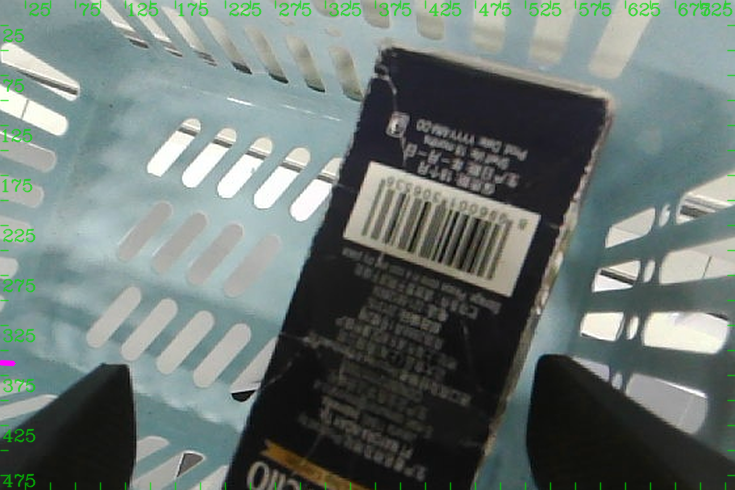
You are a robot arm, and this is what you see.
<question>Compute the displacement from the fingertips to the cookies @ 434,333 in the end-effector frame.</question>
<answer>right 1.8 centimeters, up 1.7 centimeters and back 0.1 centimeters</answer>
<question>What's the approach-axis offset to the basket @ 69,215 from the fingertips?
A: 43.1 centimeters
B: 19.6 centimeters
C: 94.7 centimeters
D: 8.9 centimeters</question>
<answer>B</answer>
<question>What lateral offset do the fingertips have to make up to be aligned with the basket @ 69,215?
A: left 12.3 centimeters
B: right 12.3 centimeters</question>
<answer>A</answer>
